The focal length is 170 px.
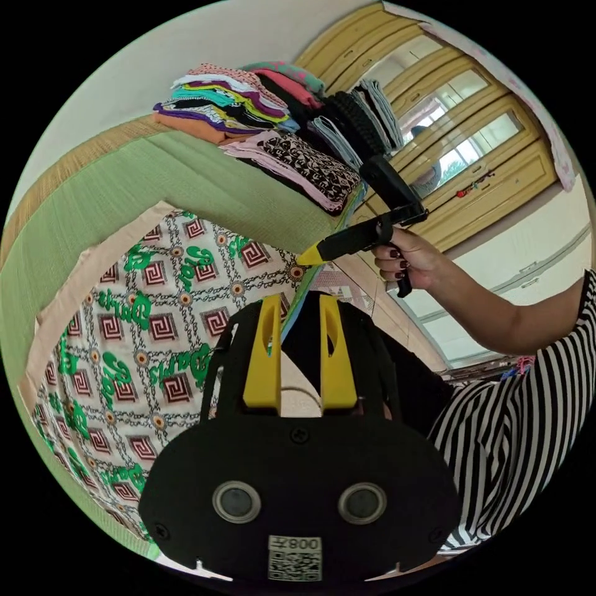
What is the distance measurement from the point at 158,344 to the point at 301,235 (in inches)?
17.27

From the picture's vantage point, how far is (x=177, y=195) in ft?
1.081

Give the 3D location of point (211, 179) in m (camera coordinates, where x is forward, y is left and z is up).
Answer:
(0.398, 0.259, 0.355)

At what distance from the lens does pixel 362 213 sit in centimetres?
157.2

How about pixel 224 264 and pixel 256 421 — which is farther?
pixel 224 264

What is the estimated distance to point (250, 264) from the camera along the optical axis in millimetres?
327

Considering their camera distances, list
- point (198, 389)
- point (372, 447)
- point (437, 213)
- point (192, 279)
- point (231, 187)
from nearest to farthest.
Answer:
point (372, 447) < point (198, 389) < point (192, 279) < point (231, 187) < point (437, 213)

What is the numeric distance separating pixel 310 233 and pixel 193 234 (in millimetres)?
332

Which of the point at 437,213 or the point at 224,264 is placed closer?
the point at 224,264

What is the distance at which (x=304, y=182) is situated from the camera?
55.3cm

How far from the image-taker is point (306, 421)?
0.050 metres

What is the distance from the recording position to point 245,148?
48.1 cm

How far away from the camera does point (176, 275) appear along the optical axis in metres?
0.271

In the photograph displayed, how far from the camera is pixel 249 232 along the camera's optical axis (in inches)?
15.77

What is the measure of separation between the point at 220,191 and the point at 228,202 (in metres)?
0.052

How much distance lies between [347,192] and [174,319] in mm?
722

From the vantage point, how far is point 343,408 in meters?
0.061

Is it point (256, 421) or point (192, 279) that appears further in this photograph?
point (192, 279)

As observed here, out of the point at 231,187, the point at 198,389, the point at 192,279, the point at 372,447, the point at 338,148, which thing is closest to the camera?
the point at 372,447

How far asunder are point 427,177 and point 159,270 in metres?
1.952

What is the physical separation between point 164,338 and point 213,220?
0.937 ft

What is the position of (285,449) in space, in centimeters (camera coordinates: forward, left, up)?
(4.2, 0.4, -4.5)

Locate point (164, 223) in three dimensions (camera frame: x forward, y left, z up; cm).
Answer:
(28.1, 28.8, 16.5)
